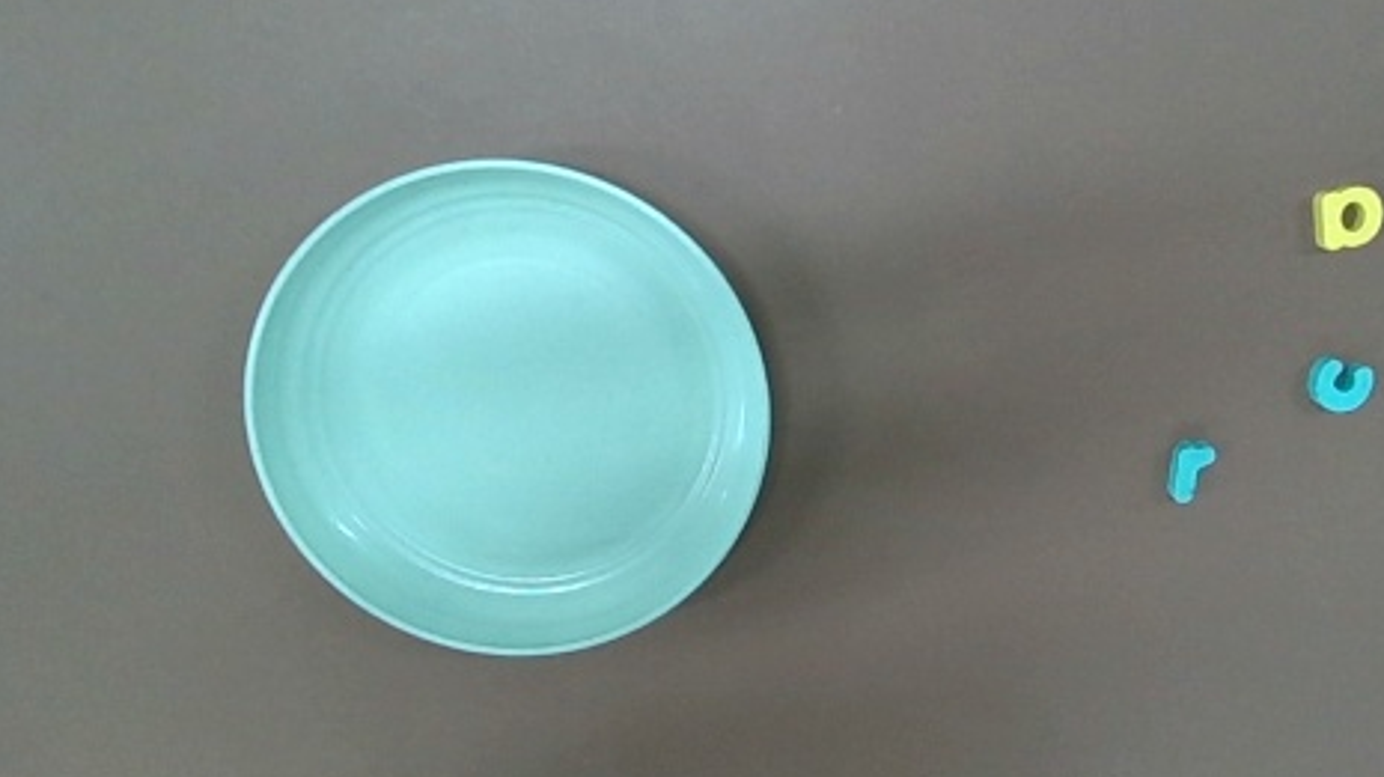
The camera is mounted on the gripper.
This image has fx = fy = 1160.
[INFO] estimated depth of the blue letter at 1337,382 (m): 0.482
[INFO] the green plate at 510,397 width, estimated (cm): 19.7
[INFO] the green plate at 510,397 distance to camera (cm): 45.8
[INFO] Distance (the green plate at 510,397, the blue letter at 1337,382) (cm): 34.1
